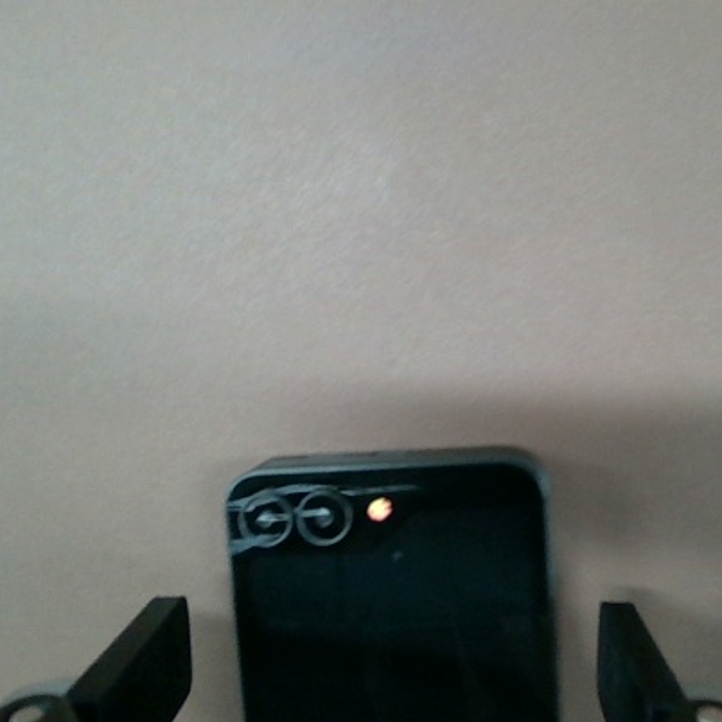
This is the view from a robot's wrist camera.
Q: tool tip to the small squarish black phone at (394, 624), distance please
Use millimeters.
A: 12 mm
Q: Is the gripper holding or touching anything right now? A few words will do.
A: Nothing that I can see
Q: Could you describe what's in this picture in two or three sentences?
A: A dark phone with rounded corners lies on a plain beige-grey surface, running off the bottom edge of the photo. Two black gripper fingers come in from the lower left and lower right, on either side of it. The rest of the view is empty surface with some soft shadows.
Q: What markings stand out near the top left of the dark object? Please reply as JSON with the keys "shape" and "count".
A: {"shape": "ring", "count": 2}
